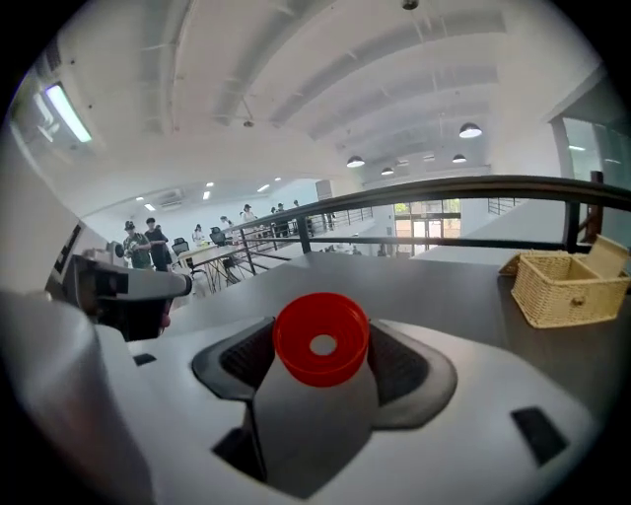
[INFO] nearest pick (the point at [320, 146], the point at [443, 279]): point at [443, 279]
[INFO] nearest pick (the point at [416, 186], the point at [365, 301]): point at [365, 301]
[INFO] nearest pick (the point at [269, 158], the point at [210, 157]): point at [210, 157]
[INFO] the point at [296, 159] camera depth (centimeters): 438
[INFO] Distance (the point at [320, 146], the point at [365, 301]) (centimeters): 616
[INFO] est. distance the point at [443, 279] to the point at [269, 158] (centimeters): 466
